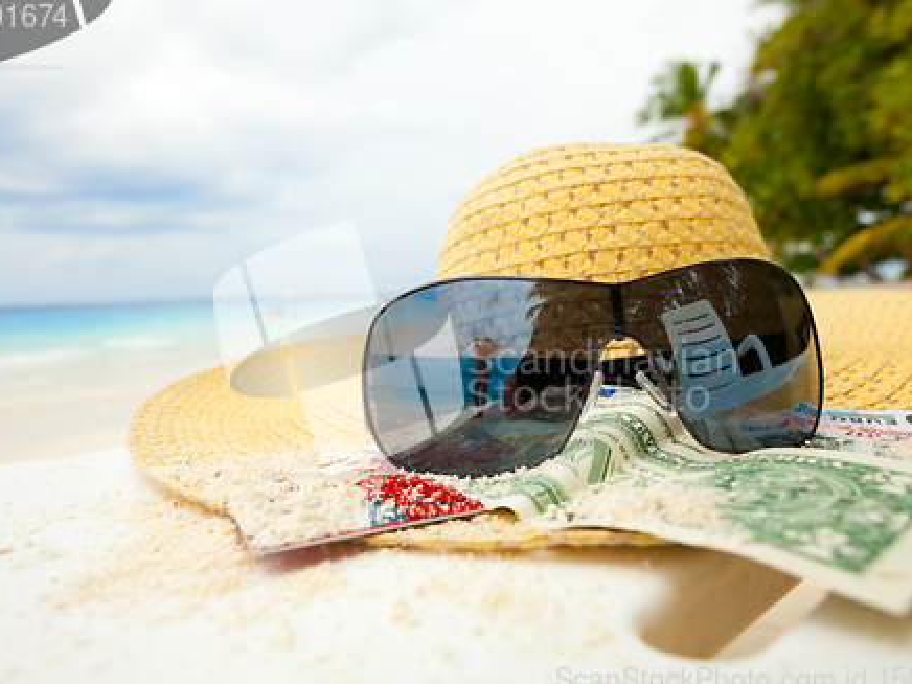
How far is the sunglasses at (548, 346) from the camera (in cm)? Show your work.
Opposite edges: (363, 383), (821, 354)
Real size ≈ 15.5 cm
Apparent size = √((821 − 363)² + (383 − 354)²) = 459 px
Focal length ≈ 750 px
Depth = focal length × real size / apparent size = 750 × 15.5 / 459 = 25.3 cm
